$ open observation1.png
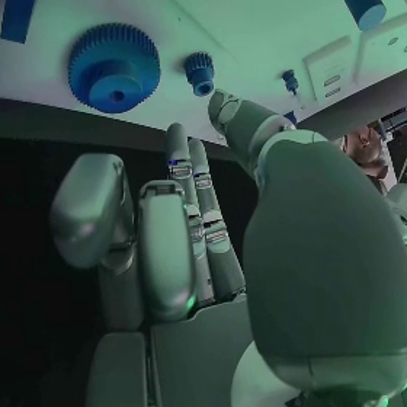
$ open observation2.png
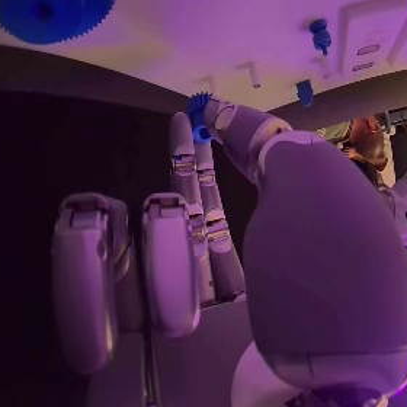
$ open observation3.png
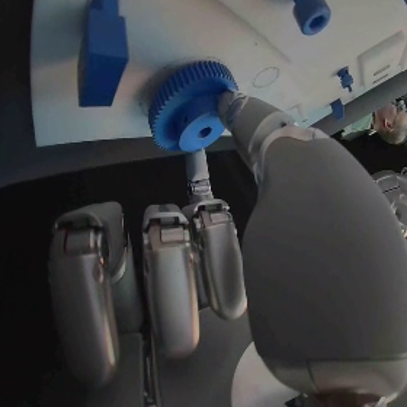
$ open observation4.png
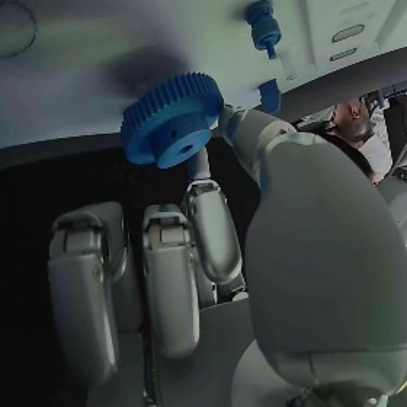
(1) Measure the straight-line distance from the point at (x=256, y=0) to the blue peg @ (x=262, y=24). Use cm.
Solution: 0.9 centimetres.
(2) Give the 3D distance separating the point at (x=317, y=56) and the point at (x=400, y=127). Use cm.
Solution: 136.7 centimetres.
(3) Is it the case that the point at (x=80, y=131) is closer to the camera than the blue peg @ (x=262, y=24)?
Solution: No.
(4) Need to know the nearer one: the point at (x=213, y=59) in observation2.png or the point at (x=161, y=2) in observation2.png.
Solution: The point at (x=161, y=2) in observation2.png.
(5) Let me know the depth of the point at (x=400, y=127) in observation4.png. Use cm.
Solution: 78.1 centimetres.
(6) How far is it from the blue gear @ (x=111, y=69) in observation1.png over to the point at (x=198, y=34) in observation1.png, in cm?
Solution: 5.9 centimetres.
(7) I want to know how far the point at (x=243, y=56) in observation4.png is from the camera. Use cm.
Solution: 11.2 centimetres.
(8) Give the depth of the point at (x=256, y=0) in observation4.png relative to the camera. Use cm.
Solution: 6.6 centimetres.
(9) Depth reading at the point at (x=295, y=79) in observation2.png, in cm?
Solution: 19.2 centimetres.
